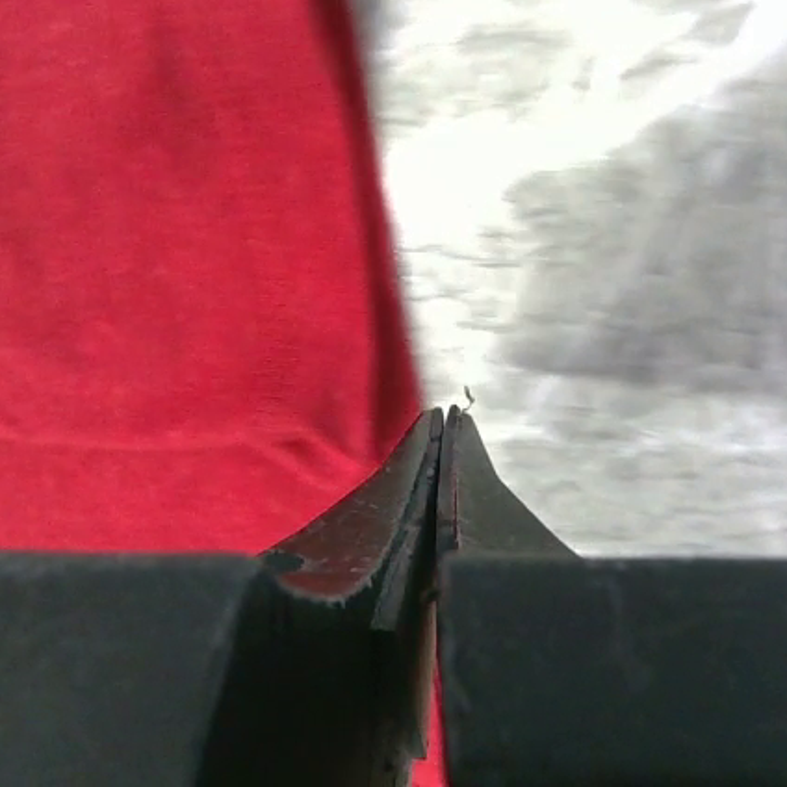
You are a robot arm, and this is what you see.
How far from the camera would you say the red cloth at (136, 336) is? (in m)
0.165 m
does the gripper need to shift left to line up with the red cloth at (136, 336)
(Y/N)
Y
